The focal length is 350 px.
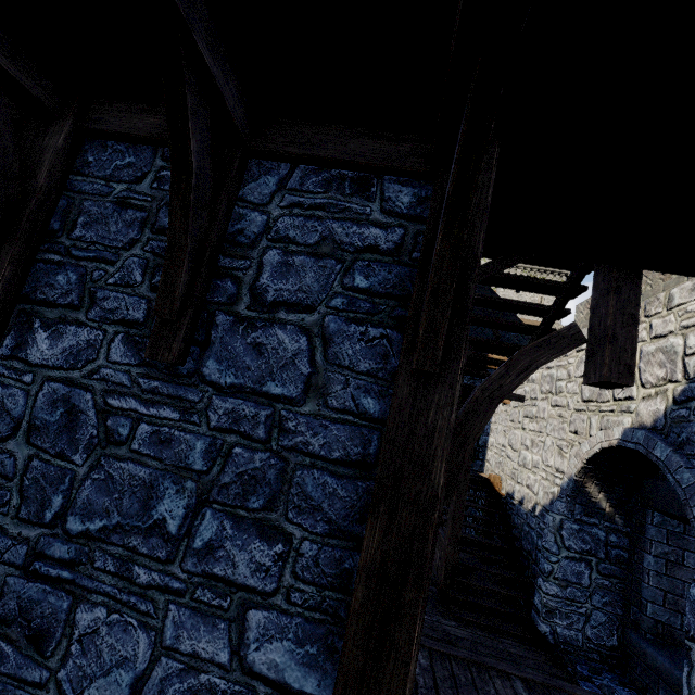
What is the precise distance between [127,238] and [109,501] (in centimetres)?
169

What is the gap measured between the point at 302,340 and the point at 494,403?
1.97 meters

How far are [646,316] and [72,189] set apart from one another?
7.33m

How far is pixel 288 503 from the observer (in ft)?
6.32

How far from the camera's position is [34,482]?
2.10 meters

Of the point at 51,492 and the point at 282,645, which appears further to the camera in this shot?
the point at 51,492

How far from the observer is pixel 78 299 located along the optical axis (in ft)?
7.64

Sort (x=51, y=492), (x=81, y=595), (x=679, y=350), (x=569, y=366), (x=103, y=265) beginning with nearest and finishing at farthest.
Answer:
(x=81, y=595), (x=51, y=492), (x=103, y=265), (x=679, y=350), (x=569, y=366)

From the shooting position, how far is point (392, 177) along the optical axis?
228 centimetres

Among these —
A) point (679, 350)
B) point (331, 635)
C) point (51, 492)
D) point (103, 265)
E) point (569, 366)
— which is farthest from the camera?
point (569, 366)

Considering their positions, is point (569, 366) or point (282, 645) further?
point (569, 366)

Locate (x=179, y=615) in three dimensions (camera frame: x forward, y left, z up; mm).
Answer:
(1867, 902, -1438)

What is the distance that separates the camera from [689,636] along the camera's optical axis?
351 cm

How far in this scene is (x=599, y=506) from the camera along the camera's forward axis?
6.36m

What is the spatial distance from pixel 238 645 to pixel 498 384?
266 cm

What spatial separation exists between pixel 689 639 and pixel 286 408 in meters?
4.83

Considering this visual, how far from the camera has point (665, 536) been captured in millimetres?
5621

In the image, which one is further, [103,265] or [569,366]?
[569,366]

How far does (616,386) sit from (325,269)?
2822 millimetres

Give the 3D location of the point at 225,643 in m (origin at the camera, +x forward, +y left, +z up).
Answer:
(1.82, 0.64, -1.55)

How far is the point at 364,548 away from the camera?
172cm

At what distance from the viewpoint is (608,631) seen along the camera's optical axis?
19.7ft

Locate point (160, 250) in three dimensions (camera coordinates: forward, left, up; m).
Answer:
(2.34, 1.26, 0.65)
